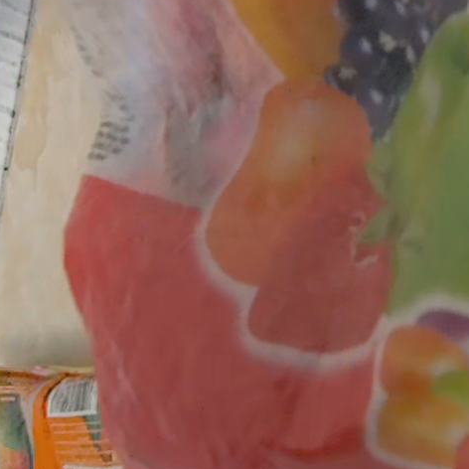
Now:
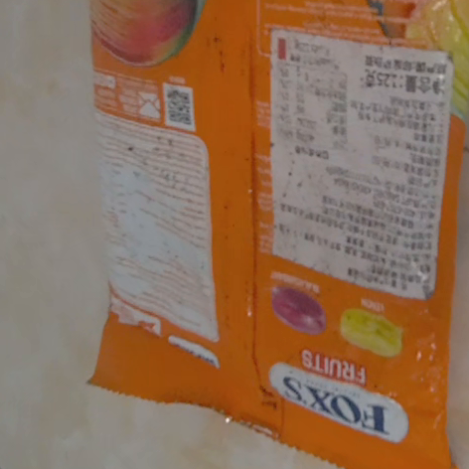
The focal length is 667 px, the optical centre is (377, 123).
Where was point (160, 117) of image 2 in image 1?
out of view
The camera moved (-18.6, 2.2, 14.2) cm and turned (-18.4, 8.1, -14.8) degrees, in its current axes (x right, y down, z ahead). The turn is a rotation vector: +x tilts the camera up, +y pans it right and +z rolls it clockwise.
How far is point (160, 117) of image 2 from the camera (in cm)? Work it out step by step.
Same point in image 1: out of view, so can't triangulate
Estimated depth ~ 18.9 cm
